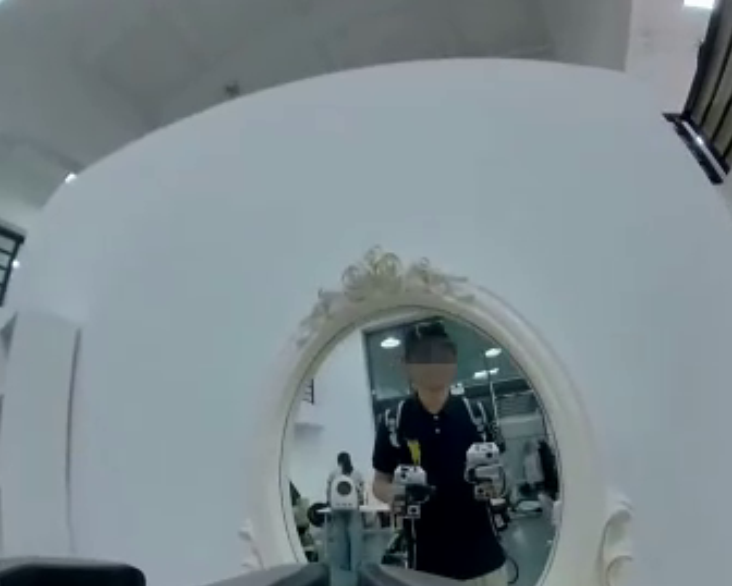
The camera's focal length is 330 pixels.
**From the viewpoint of this shot, is pixel column 626, row 310 under 200 mm away? Yes or no?**
No

**in the picture how much farther away pixel column 347, row 238 is than pixel column 449, row 312**
164 mm

**What's the range from the camera to pixel column 227, row 391?**
669 mm

**what depth is pixel column 526, row 227 at**
587 mm

**Please give distance of pixel column 449, row 312 from pixel column 177, row 408.**
679 mm

**What distance is pixel column 177, row 408 from the camera at?**
712 mm

**Does pixel column 234, row 417 lie beyond 300 mm of the camera? Yes or no?**
Yes

